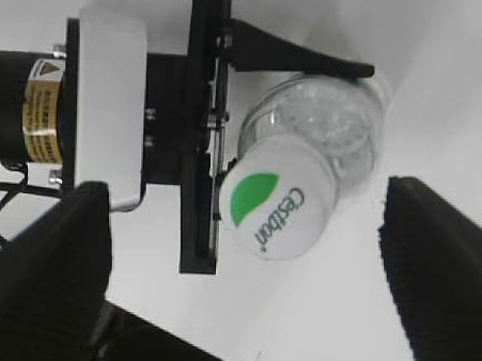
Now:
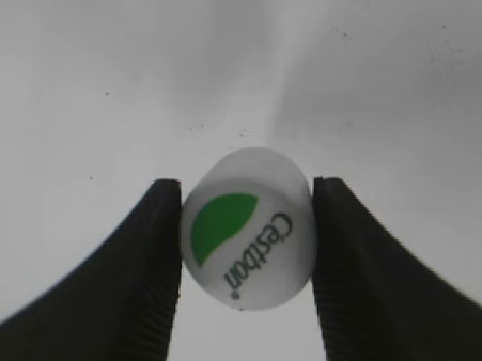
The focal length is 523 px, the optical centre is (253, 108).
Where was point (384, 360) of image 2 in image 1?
on the gripper
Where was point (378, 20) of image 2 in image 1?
out of view
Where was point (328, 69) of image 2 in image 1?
out of view
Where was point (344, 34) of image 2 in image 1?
out of view
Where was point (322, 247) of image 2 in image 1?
on the gripper
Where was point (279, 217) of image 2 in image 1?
moved
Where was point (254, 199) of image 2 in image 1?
moved
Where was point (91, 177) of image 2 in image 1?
out of view
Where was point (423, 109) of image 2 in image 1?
out of view
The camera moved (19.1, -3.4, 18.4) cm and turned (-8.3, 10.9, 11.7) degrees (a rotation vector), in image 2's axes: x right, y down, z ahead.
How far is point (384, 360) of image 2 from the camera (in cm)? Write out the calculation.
Same point in image 1: it moves with the camera, so can't triangulate
Estimated depth ≈ 6.5 cm
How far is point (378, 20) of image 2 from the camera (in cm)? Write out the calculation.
Same point in image 1: out of view, so can't triangulate
Estimated depth ≈ 14.0 cm
